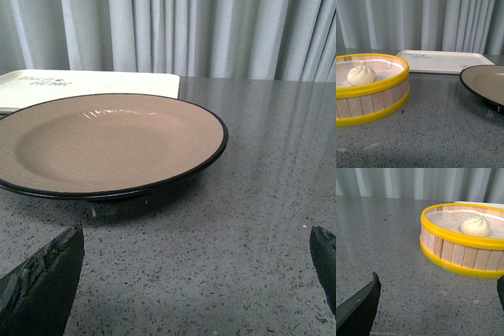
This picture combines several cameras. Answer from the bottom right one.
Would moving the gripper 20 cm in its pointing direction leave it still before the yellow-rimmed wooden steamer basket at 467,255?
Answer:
no
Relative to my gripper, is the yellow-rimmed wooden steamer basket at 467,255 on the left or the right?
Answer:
Right, that's it.
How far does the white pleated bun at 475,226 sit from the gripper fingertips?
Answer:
The gap is 8.1 in.
